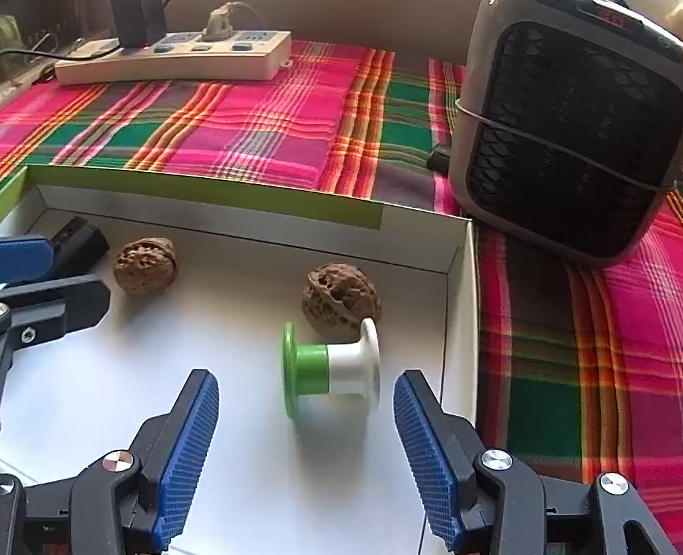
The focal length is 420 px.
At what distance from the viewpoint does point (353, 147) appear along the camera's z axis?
0.873 ft

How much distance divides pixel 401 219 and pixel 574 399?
11.1 centimetres

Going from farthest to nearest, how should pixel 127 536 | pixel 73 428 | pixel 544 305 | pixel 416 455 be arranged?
pixel 544 305, pixel 73 428, pixel 416 455, pixel 127 536

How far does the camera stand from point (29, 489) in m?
0.061

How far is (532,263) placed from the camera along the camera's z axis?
0.207 metres

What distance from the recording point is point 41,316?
98 millimetres

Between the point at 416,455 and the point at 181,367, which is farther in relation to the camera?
the point at 181,367

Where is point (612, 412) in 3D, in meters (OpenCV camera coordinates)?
(0.123, 0.060, 0.153)

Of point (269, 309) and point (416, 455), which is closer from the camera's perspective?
point (416, 455)

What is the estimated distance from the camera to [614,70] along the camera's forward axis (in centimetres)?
13.1

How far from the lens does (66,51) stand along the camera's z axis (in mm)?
439

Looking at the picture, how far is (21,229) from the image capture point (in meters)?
0.190

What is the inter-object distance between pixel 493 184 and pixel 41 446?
23.5cm

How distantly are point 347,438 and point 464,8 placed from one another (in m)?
0.458

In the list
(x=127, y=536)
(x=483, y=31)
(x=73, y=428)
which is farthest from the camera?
(x=483, y=31)

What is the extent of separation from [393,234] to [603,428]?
0.130 m

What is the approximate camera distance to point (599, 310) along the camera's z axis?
0.622 ft

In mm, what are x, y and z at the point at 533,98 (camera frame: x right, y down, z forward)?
(86, -77, 158)

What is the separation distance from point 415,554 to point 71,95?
457 mm

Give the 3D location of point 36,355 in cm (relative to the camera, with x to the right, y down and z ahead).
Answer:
(-13.6, 3.6, 14.9)

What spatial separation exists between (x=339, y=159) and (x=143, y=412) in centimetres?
18.3

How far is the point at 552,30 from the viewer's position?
0.135 meters
